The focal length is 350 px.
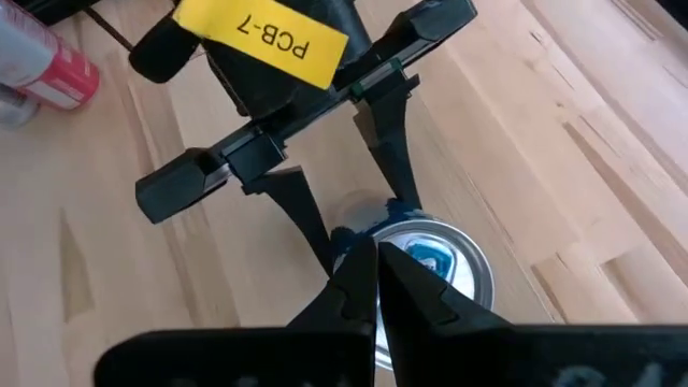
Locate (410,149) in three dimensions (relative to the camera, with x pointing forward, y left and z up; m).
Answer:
(0.269, -0.046, 0.034)

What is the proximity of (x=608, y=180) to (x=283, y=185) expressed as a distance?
271 mm

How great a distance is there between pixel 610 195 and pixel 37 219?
1.772ft

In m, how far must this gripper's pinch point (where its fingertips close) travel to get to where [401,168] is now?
0.084

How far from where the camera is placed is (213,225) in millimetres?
276

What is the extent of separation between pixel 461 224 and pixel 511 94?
14.7cm

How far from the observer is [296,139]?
28.7cm

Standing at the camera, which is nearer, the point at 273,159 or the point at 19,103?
the point at 273,159

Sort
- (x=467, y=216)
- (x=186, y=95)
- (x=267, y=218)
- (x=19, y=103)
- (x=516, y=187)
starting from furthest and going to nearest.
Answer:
1. (x=19, y=103)
2. (x=186, y=95)
3. (x=516, y=187)
4. (x=267, y=218)
5. (x=467, y=216)

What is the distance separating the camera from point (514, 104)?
31.2 centimetres

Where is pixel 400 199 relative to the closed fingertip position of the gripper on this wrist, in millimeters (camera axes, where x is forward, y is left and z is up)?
(81, -17, 16)

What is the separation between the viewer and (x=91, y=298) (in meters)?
0.323

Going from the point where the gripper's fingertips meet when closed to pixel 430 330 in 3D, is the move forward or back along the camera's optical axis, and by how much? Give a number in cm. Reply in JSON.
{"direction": "back", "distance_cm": 5.1}

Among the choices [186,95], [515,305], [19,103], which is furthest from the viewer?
[19,103]

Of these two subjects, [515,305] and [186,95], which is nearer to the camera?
[515,305]

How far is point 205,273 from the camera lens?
1.027 ft

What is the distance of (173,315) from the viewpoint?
307 mm

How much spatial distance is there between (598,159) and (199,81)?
0.354 m

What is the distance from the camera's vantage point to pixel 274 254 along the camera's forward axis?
26.3 cm

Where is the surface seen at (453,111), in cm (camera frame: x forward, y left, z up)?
(31.9, -9.4, 7.6)

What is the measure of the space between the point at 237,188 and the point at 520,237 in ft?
0.769

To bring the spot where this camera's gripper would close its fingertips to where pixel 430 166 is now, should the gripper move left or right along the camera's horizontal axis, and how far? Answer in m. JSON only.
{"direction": "right", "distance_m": 0.050}

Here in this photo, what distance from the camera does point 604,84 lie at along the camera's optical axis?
1.000 feet

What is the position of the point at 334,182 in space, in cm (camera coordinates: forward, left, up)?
(27.2, 1.2, 0.9)

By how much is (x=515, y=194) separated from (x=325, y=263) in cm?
18.9

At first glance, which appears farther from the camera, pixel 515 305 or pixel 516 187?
pixel 516 187

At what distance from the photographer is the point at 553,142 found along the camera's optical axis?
0.979ft
